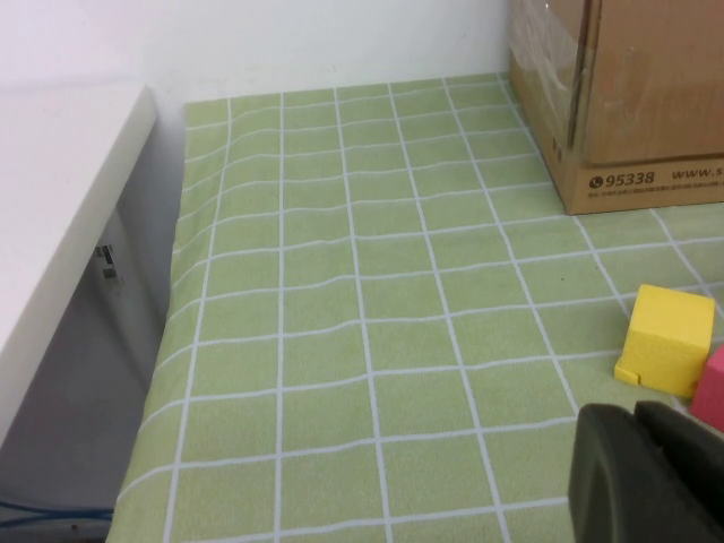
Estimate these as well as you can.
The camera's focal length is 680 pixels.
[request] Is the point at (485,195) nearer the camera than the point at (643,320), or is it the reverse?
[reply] point at (643,320)
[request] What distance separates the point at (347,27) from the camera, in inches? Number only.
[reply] 23.0
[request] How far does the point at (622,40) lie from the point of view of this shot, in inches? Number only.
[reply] 14.3
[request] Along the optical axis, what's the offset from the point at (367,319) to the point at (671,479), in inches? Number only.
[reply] -12.0
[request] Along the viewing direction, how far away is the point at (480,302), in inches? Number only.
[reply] 15.5
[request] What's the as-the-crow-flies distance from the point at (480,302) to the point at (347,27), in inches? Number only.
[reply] 12.1
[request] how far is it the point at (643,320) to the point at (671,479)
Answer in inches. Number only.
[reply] 10.2
